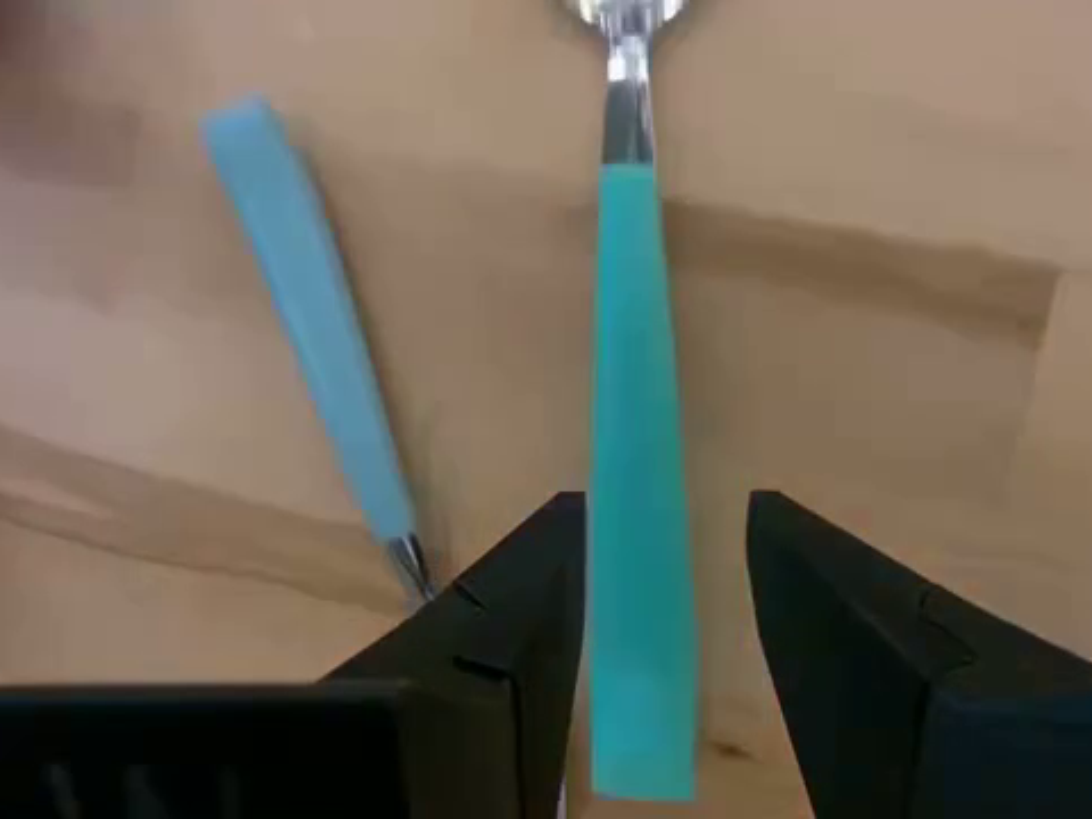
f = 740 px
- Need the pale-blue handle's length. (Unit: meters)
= 0.090
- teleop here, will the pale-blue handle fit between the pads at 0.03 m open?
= yes
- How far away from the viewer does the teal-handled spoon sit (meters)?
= 0.130
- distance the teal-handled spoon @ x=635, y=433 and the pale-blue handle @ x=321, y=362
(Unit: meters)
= 0.064
